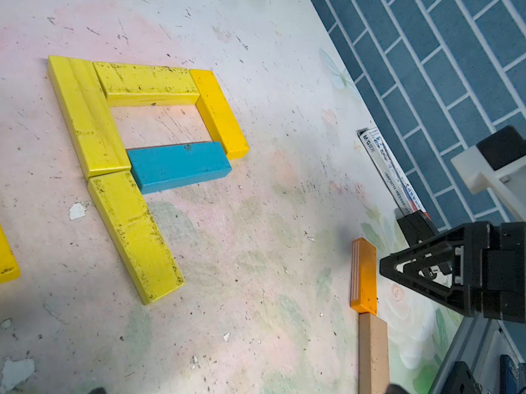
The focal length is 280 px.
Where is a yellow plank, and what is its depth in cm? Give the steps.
Location: (140, 243)
Edges: (106, 174), (165, 294)
Apparent size = √((165 − 106)² + (294 − 174)²) = 134 px
Real size ≈ 8.8 cm
Depth = focal length × real size ÷ apparent size = 280 × 8.8 ÷ 134 = 18.4 cm
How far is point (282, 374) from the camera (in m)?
0.23
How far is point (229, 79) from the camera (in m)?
0.33
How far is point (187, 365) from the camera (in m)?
0.19
